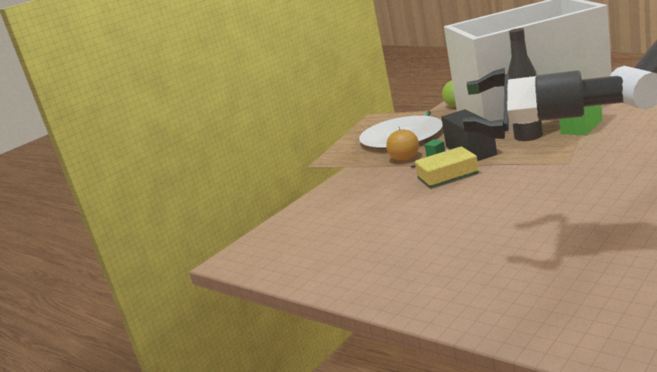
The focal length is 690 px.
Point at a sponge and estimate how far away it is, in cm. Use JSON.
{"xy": [446, 167], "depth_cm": 133.9}
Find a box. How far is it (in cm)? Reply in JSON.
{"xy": [466, 139], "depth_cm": 140.3}
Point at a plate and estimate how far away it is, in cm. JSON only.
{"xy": [409, 122], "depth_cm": 170.6}
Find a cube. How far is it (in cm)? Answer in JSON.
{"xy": [434, 147], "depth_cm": 146.9}
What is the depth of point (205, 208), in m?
1.632
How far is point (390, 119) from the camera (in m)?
1.737
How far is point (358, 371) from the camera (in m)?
1.935
